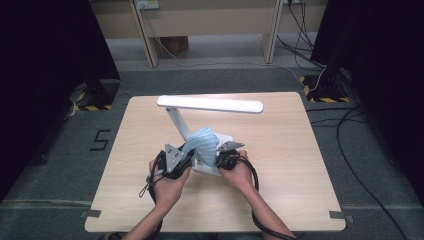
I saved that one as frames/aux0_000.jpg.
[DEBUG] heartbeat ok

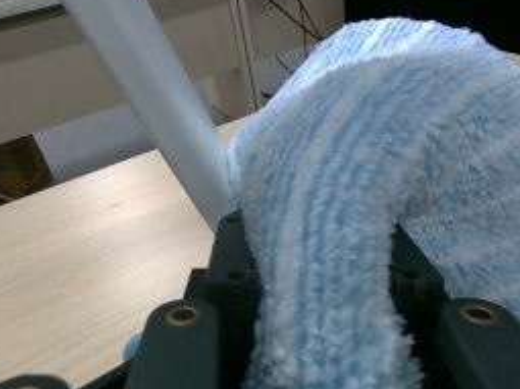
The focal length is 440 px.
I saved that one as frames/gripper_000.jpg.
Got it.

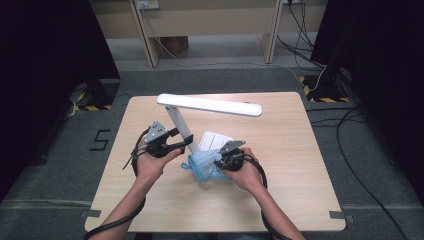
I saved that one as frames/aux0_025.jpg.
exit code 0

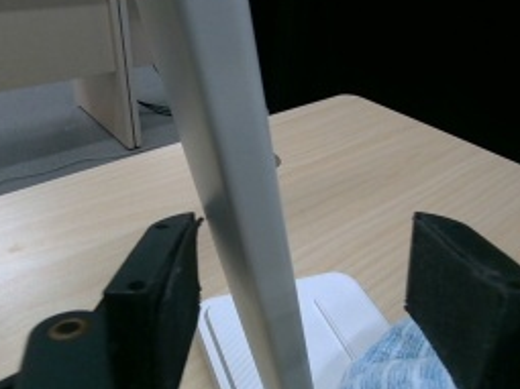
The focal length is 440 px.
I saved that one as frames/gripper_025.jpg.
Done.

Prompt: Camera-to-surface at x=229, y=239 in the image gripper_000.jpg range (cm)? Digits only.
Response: 9.3

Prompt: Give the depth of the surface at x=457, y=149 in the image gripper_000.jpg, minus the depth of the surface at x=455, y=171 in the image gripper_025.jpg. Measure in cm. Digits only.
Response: -40.5

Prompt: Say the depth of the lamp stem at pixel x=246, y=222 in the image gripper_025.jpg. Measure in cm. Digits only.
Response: 8.0

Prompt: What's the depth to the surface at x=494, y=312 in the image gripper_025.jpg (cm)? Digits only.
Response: 6.9

